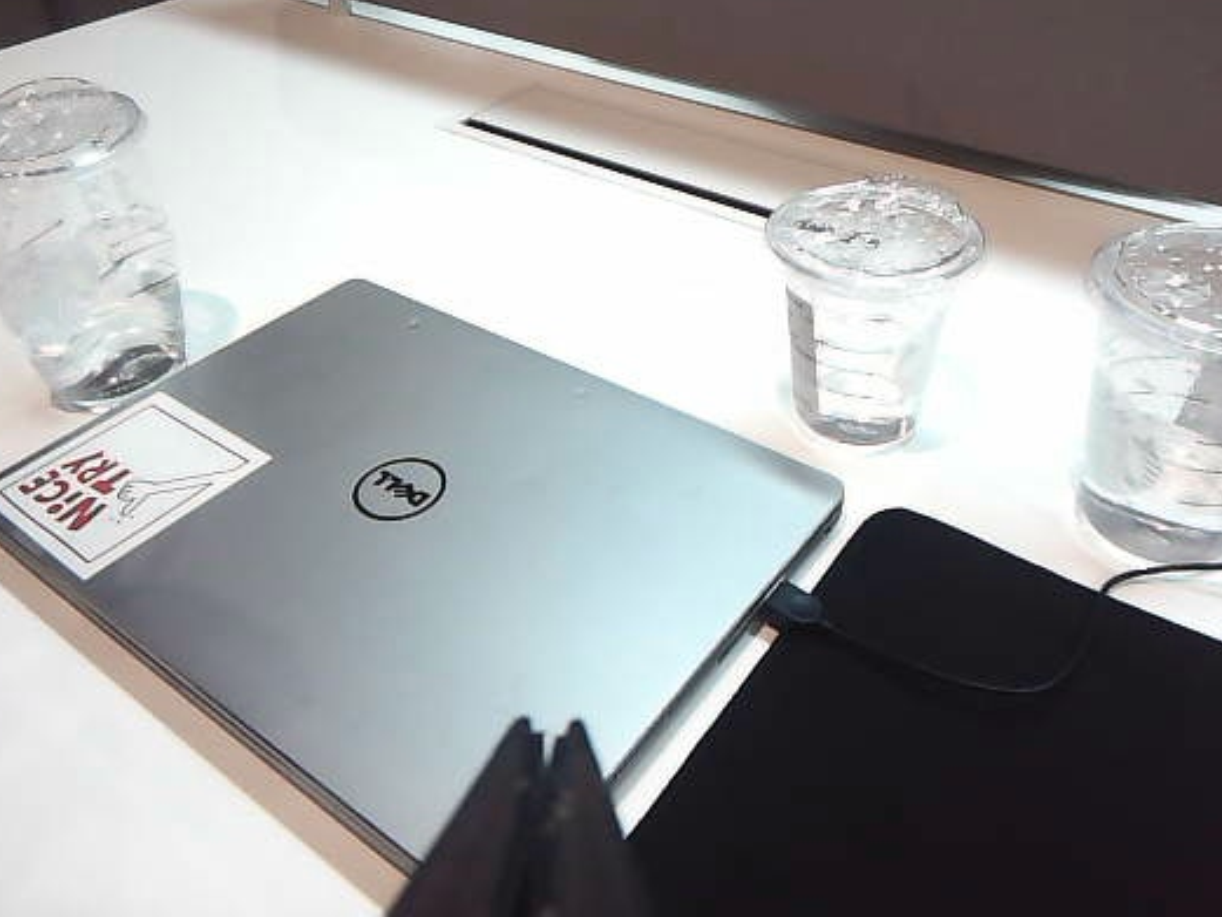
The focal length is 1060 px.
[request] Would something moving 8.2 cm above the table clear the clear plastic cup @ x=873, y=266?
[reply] No
